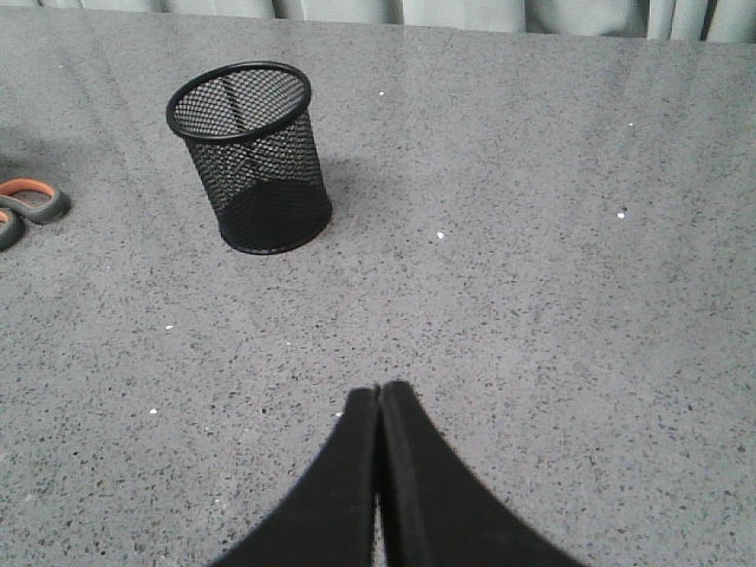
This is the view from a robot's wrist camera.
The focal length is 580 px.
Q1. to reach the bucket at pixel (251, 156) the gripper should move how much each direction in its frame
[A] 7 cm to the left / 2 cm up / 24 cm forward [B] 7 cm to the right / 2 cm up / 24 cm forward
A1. A

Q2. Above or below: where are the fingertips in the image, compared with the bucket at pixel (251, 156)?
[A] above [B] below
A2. B

